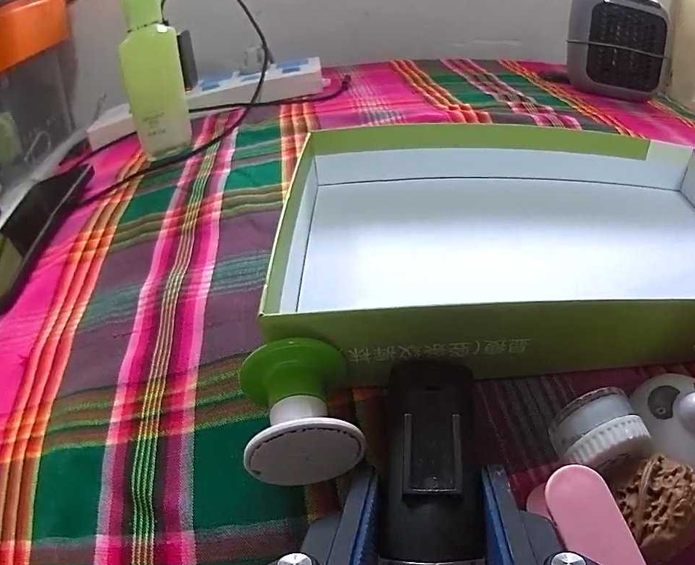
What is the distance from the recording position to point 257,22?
21.31 inches

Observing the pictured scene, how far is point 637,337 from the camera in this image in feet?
0.418

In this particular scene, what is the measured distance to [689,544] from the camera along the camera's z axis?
87mm

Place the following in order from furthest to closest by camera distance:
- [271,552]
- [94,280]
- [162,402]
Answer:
[94,280] → [162,402] → [271,552]

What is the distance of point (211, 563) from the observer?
0.108 m

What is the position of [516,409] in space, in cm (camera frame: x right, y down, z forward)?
(5.5, 4.1, 13.4)

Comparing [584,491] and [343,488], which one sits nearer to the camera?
[584,491]

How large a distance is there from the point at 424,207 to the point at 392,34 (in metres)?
0.470

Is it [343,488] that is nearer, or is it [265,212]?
[343,488]

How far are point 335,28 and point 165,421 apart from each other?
1.898 feet

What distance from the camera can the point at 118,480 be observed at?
13.2 centimetres

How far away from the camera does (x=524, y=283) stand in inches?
7.04

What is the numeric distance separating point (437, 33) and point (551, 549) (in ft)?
2.169

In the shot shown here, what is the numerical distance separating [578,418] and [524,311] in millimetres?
34

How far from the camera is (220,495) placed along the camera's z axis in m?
0.125

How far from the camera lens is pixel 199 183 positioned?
0.289 metres

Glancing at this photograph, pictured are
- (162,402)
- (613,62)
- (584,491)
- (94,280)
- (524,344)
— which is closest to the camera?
(584,491)

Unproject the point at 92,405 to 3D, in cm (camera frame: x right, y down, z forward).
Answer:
(-10.8, 4.4, 15.9)

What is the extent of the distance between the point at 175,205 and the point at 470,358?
217 mm

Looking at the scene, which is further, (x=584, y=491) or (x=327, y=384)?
(x=327, y=384)

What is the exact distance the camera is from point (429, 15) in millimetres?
559

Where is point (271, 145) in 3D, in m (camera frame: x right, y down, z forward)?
(-0.058, -0.102, 0.322)

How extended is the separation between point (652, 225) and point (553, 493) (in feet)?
0.622
